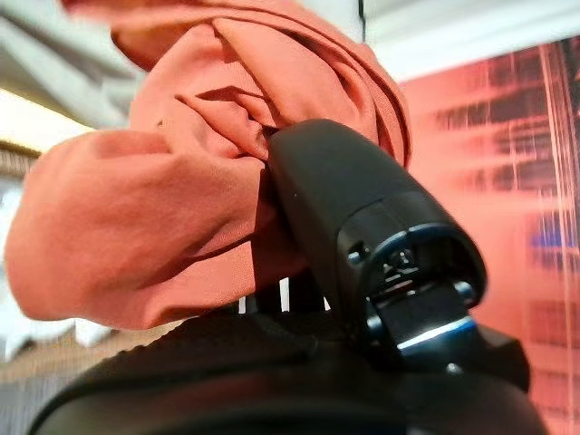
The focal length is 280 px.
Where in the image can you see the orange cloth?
(155,208)

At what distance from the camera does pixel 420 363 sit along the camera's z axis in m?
0.05
